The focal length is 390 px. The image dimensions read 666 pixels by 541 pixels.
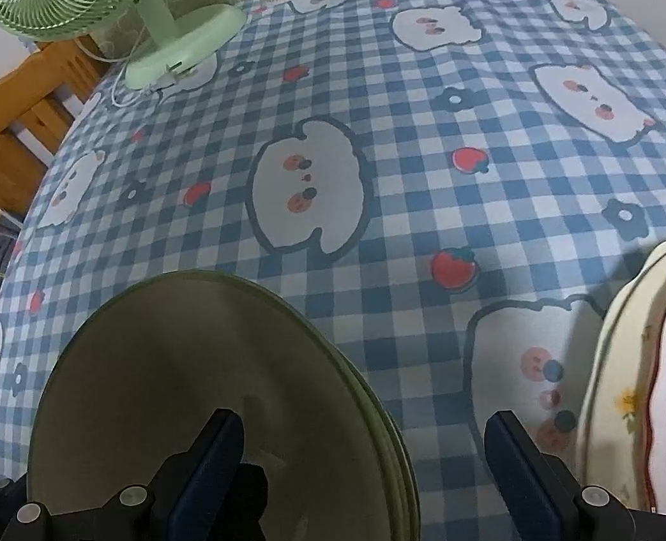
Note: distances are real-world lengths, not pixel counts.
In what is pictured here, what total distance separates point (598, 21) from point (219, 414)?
18.16 inches

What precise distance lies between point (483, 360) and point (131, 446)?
0.155 m

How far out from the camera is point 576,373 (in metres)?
0.151

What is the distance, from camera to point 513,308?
17.4 cm

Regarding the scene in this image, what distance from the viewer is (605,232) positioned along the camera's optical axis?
7.03 inches

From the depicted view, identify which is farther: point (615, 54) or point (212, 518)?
point (615, 54)

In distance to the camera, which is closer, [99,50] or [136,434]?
[136,434]

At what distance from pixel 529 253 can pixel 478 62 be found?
182 mm

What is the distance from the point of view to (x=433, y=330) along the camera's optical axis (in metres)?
0.180

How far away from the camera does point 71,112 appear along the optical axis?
0.584 meters

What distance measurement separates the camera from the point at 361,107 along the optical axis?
10.64 inches

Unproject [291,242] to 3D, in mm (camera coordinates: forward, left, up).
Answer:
(225, 24, 16)

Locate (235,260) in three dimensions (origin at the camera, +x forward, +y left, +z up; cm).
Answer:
(23.0, 5.8, 0.7)

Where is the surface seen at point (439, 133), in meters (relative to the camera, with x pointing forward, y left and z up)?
(0.240, -0.068, 0.091)

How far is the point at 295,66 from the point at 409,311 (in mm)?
258

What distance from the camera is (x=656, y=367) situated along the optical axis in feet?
0.325

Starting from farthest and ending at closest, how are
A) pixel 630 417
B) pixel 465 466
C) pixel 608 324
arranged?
pixel 465 466, pixel 608 324, pixel 630 417

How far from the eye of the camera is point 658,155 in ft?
0.637

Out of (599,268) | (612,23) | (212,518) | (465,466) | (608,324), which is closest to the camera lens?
(212,518)

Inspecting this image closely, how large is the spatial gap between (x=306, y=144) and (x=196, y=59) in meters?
0.237

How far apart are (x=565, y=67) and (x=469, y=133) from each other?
13.1cm

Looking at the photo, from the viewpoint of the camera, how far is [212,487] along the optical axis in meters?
0.083
